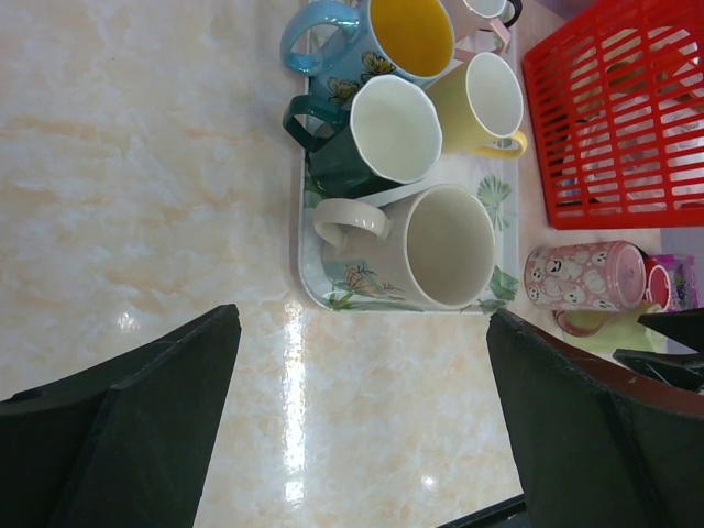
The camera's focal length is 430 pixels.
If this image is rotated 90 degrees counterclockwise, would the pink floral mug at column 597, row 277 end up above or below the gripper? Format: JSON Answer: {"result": "above"}
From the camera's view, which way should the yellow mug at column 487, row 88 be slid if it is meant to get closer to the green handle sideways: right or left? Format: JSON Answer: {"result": "left"}
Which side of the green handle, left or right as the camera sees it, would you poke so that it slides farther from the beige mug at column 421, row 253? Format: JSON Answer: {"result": "right"}
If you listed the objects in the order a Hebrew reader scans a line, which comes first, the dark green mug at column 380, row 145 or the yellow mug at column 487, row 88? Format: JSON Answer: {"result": "the yellow mug"}
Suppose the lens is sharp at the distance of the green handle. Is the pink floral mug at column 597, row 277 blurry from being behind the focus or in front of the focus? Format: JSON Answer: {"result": "behind the focus"}
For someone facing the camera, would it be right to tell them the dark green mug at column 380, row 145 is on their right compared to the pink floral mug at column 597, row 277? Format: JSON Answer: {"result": "yes"}
